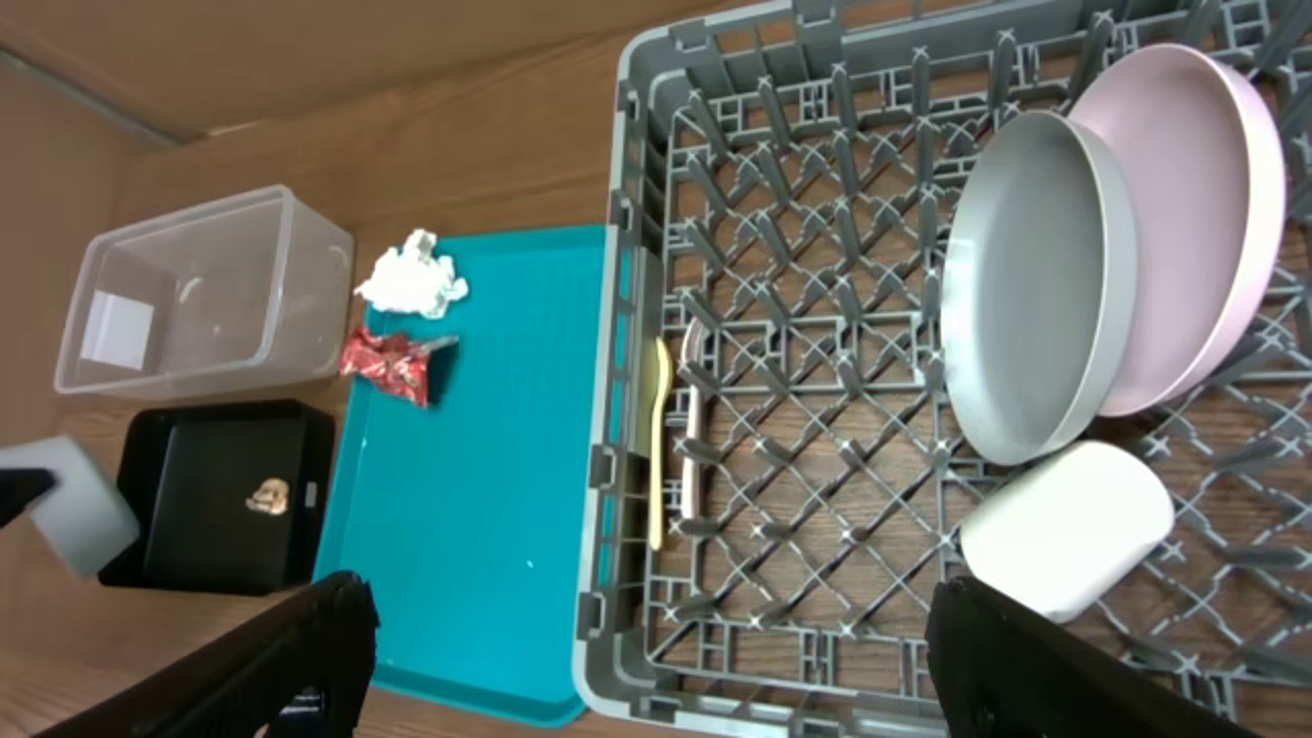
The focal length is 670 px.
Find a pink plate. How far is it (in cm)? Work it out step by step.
Pixel: (1173, 109)
Endpoints: (1167, 46), (1202, 379)
Apparent size = √((1202 - 1167)² + (379 - 46)²) = 335 px
Physical size ≈ 15.7 cm
Distance = focal length × physical size / apparent size = 670 × 15.7 / 335 = 31.4 cm
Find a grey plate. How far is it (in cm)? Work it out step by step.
Pixel: (1040, 269)
Endpoints: (1027, 459), (1053, 116)
Apparent size = √((1053 - 1027)² + (459 - 116)²) = 344 px
Physical size ≈ 16.9 cm
Distance = focal length × physical size / apparent size = 670 × 16.9 / 344 = 32.9 cm
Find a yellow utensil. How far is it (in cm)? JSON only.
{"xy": [663, 349], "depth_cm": 51.1}
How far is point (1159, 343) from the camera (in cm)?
31.5
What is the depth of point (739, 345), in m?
0.501
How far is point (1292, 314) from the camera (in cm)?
39.7
